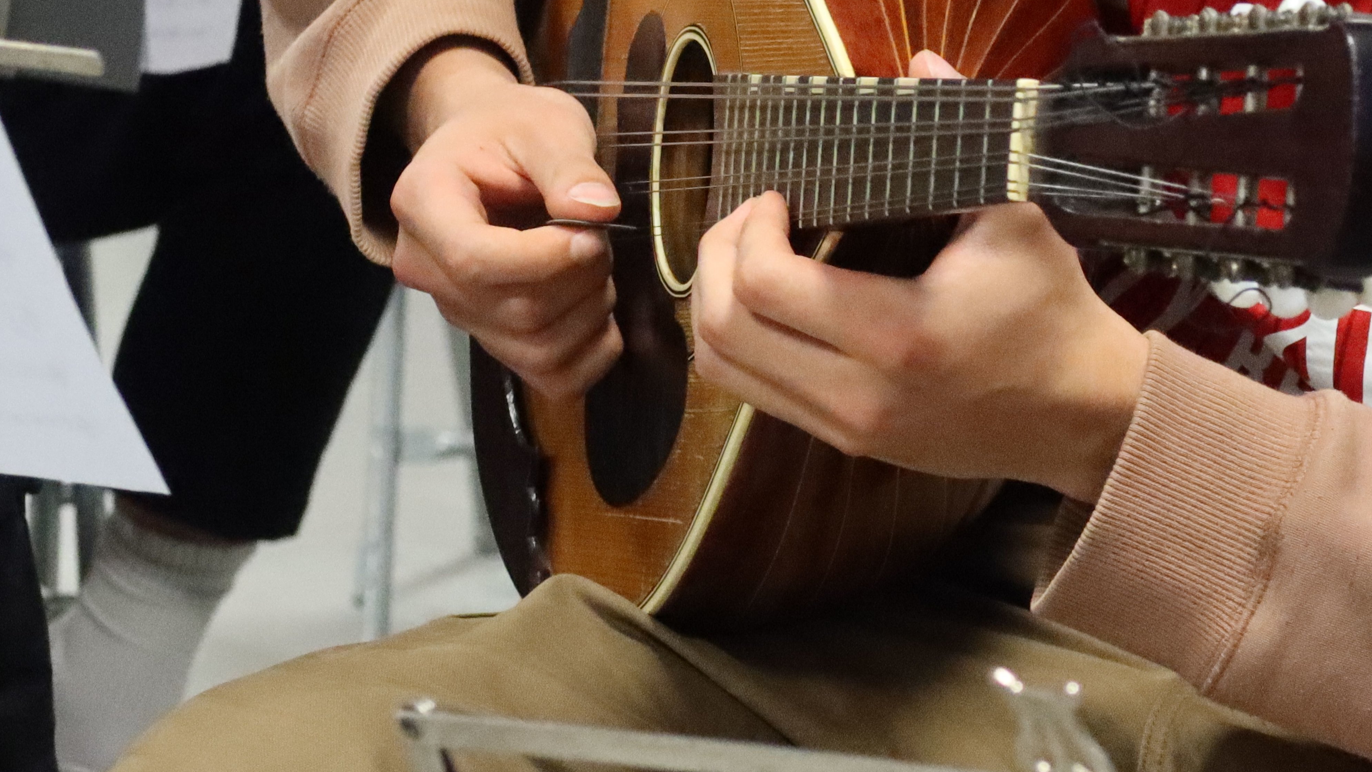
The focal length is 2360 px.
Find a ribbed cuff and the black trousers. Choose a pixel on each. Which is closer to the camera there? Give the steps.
Ribbed cuff: at (1185, 517), depth ~ 66.8 cm
Black trousers: at (211, 279), depth ~ 129.4 cm
Comparison: 66.8 < 129.4
Closer to the camera: ribbed cuff
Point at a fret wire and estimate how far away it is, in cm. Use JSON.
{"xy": [818, 151], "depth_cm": 72.9}
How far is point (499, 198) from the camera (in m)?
0.879
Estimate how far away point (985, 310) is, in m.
0.658
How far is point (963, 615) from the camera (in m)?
0.857
